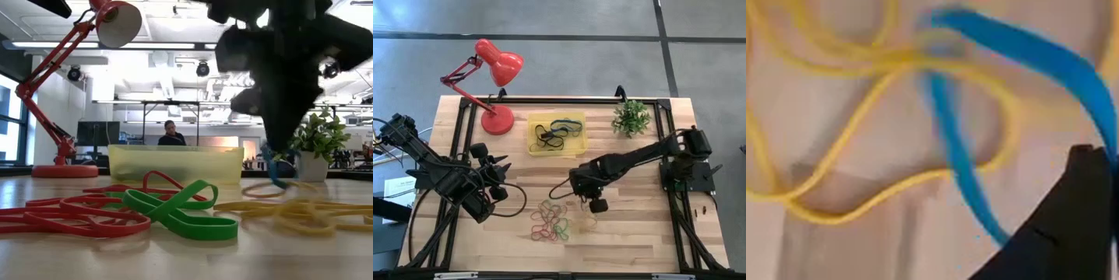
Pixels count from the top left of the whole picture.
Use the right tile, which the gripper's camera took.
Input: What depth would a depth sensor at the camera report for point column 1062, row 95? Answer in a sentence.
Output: That's 15.4 centimeters.
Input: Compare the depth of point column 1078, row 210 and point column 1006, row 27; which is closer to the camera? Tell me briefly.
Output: Point column 1078, row 210, it seems.
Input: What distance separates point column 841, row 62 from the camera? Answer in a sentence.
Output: I'd estimate 17.2 centimeters.
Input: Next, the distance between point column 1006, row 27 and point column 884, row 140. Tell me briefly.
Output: Looks like 4.7 centimeters.
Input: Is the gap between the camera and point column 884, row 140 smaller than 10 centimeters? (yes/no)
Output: No
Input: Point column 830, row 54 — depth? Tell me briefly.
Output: 17.2 centimeters, roughly.
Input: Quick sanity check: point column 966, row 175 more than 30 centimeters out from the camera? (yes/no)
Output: No
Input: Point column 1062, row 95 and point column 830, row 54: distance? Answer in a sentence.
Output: I'd say 6.5 centimeters.
